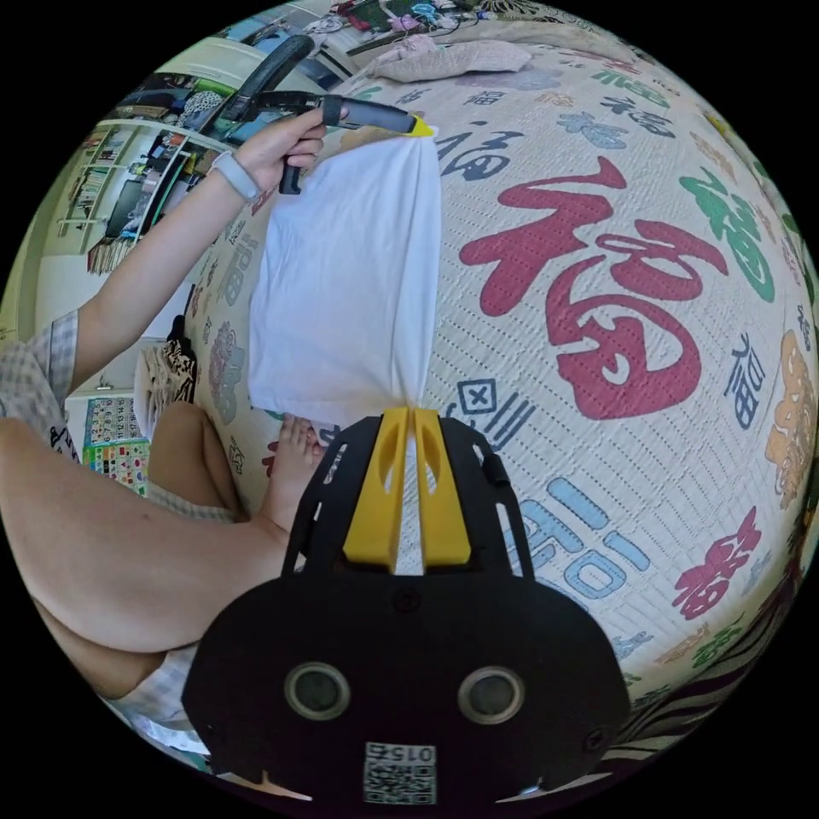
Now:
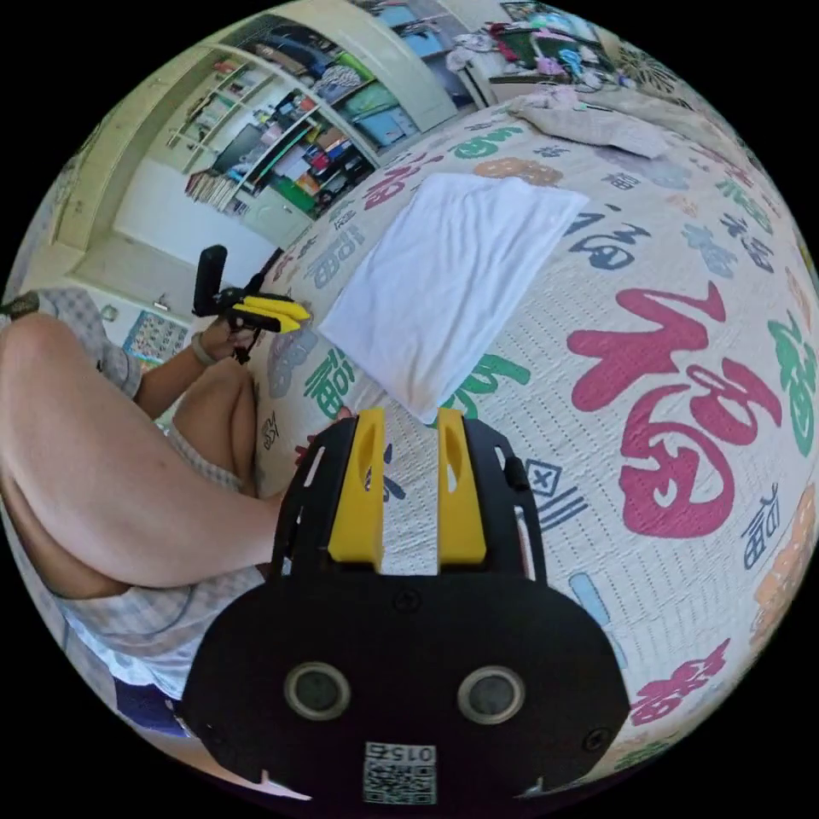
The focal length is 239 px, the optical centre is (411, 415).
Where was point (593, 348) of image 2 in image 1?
[488, 253]
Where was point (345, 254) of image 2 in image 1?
[245, 264]
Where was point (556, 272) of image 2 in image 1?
[434, 199]
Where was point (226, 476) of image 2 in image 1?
[219, 512]
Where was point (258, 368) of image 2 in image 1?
[206, 402]
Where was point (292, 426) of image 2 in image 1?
[251, 443]
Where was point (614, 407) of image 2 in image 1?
[528, 301]
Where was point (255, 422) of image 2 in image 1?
[223, 453]
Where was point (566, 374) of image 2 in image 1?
[469, 287]
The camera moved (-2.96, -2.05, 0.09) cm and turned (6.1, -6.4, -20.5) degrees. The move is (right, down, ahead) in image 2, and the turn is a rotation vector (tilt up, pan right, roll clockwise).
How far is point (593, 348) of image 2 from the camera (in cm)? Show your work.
Same point in image 1: (488, 253)
Lens distortion: too large to triangulate
Estimated depth ≈ 14.0 cm
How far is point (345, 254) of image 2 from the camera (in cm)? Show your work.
Same point in image 1: (245, 264)
Lens distortion: too large to triangulate
Estimated depth ≈ 35.7 cm
